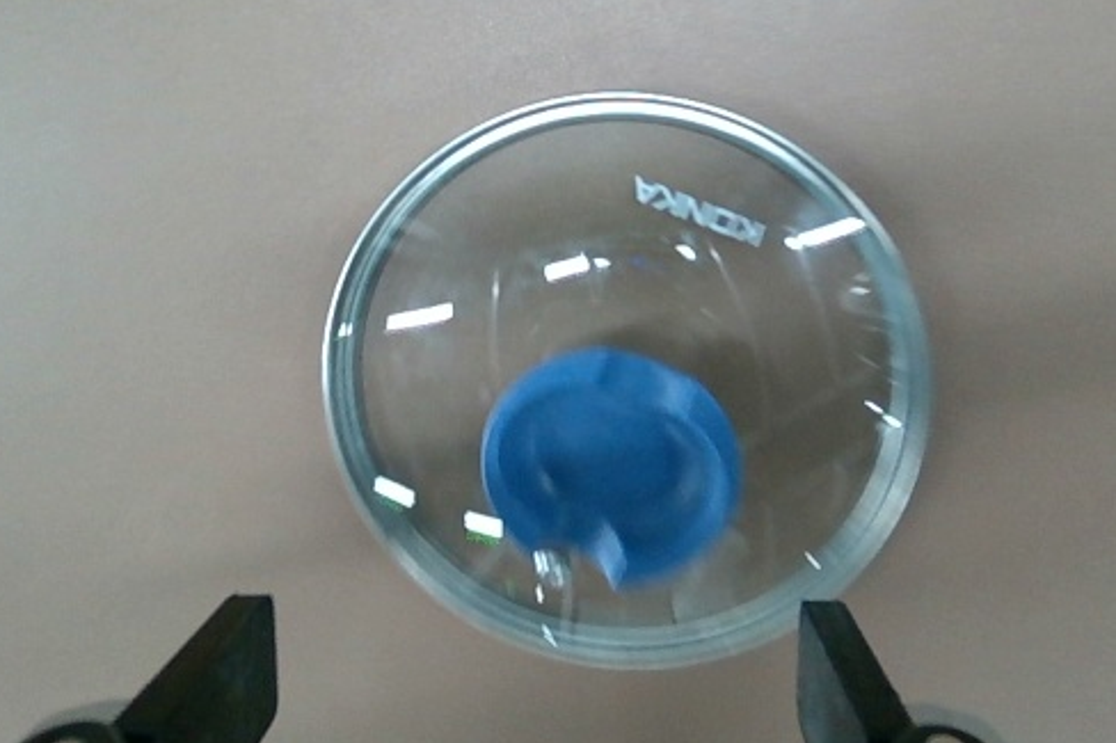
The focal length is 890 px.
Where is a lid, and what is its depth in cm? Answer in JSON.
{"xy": [627, 369], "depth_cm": 24.4}
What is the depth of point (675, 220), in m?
0.242
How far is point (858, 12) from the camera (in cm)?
22.7
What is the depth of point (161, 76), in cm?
24.3
